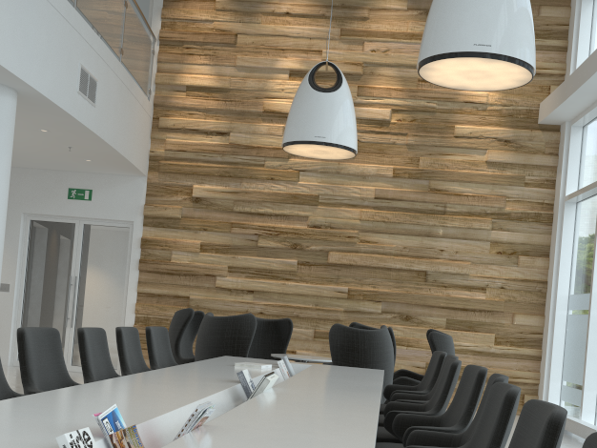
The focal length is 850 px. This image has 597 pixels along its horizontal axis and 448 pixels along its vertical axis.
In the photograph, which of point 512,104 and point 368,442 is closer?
point 368,442

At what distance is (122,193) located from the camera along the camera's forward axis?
1328 centimetres

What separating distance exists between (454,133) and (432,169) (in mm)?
612

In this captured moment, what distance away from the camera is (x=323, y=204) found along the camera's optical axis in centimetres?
1280

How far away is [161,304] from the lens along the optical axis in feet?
42.6

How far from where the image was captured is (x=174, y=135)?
521 inches

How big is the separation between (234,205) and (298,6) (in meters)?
3.15

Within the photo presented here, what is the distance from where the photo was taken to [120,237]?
13326 millimetres

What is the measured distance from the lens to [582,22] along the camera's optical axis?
482 inches

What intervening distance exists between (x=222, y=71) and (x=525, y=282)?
557 cm

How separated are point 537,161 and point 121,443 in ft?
34.8

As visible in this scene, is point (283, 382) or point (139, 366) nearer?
point (283, 382)

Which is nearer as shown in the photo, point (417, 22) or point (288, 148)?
point (288, 148)

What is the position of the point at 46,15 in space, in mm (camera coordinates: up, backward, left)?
(1980, -8508, 2411)

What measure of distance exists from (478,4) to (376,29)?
23.1 ft

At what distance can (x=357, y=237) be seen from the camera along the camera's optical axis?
41.5 feet

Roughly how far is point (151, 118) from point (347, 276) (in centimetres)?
389

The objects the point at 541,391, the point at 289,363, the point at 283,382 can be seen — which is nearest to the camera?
the point at 283,382

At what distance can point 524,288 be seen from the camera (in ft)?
40.0

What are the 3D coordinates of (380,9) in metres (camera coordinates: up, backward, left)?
(3.20, -13.03, -1.25)

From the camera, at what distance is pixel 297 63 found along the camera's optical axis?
42.9ft

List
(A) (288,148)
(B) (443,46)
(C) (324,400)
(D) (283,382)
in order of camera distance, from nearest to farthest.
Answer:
(C) (324,400)
(D) (283,382)
(B) (443,46)
(A) (288,148)

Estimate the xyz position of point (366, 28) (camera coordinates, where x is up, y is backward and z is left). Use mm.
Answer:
(2923, -13027, -1034)
